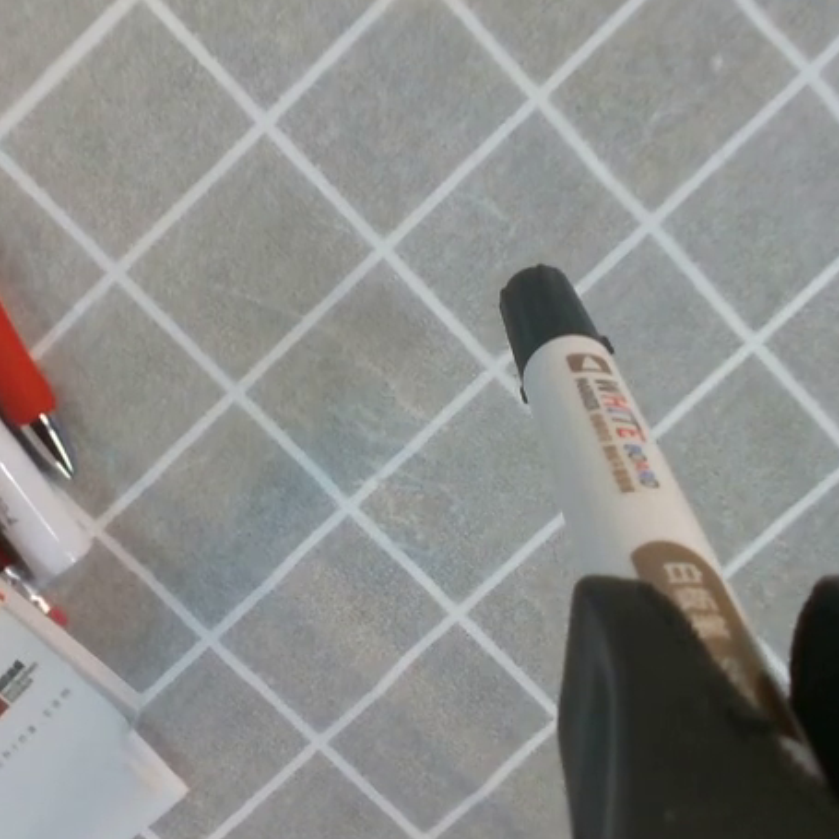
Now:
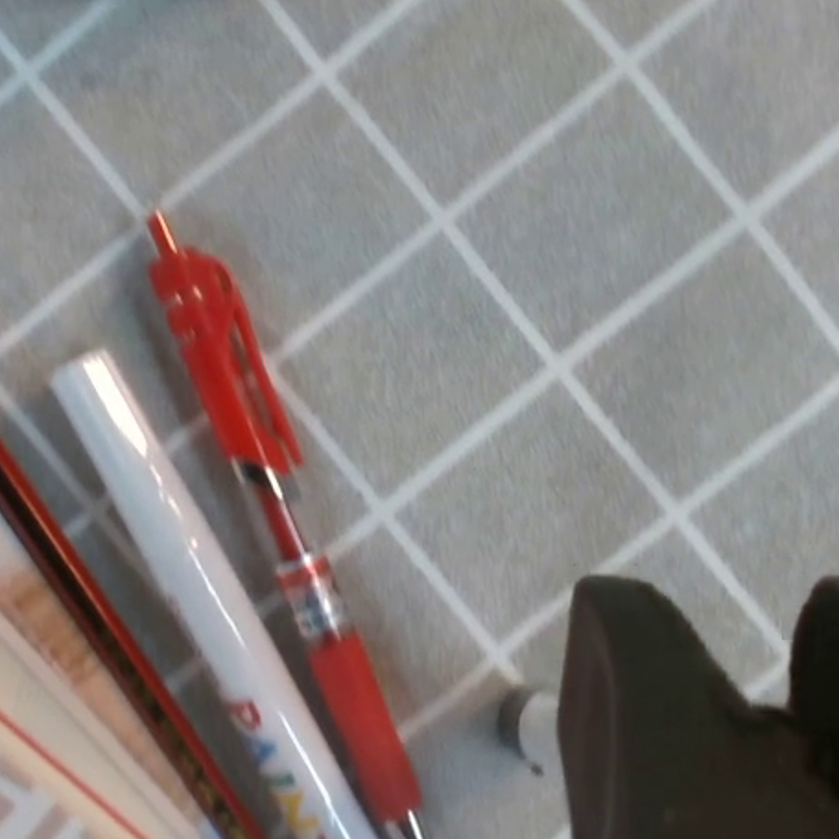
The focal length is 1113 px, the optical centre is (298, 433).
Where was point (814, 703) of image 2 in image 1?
on the gripper
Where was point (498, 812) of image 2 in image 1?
[131, 414]
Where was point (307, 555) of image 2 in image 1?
out of view
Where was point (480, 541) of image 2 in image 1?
[84, 165]
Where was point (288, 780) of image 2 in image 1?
out of view
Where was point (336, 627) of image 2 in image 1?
out of view
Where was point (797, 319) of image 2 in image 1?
out of view
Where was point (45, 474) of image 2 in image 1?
out of view
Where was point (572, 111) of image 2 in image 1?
out of view
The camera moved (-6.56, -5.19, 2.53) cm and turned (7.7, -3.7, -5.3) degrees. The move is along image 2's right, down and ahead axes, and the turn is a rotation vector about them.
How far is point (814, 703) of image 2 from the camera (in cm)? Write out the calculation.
Same point in image 1: it moves with the camera, so can't triangulate
Depth ~ 10.6 cm
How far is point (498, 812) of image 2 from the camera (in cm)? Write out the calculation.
Same point in image 1: (131, 414)
Lens distortion: small
Corrected for the turn = (131, 414) rotated by (-7.7, 3.7, 5.3) degrees = (199, 552)
Parallax in x = 199 - 498 = -299 px
Pixels from centre = 199 - 298 = -99 px
Depth = (focal length * move right - pixels from centre * move ahead) / parallax = (1113 * (-6.56) - (-99) * 2.53) / (-299) = (-7301.28 - (-250.47)) / (-299) = -7050.81 / (-299) = 23.6 cm
